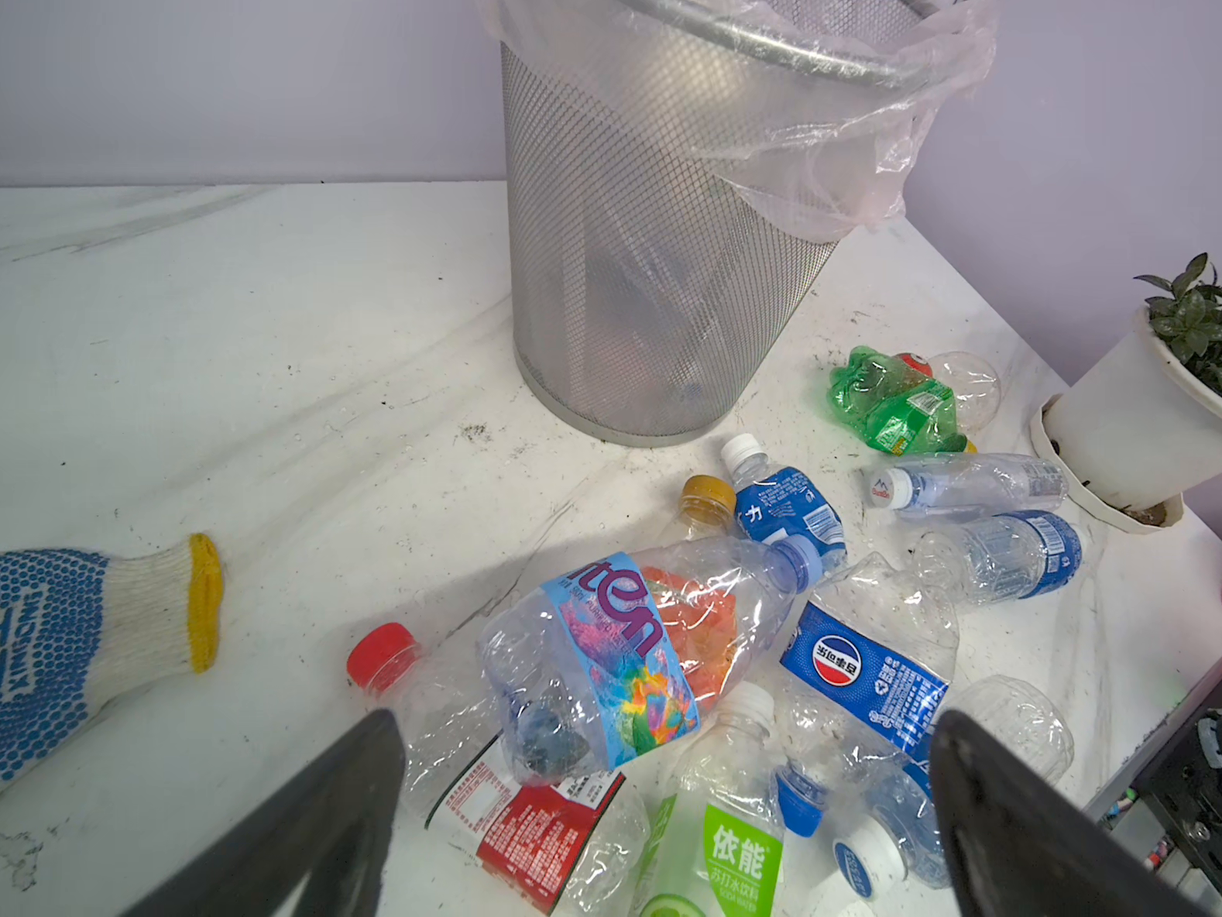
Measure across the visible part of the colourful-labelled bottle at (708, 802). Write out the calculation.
True size ≈ 5.7 cm
Endpoints: (668, 795), (781, 817)
Size in pixels = √((781 − 668)² + (817 − 795)²) = 115 px
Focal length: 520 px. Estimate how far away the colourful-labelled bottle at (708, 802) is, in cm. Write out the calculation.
Distance from the camera = focal length × true size ÷ size in pixels = 520 × 5.7 ÷ 115 = 25.8 cm
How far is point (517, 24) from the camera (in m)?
0.236
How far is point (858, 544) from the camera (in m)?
0.438
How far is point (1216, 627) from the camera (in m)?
0.490
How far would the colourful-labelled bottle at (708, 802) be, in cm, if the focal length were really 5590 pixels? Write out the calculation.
Distance from the camera = focal length × true size ÷ size in pixels = 5590 × 5.7 ÷ 115 = 277.1 cm
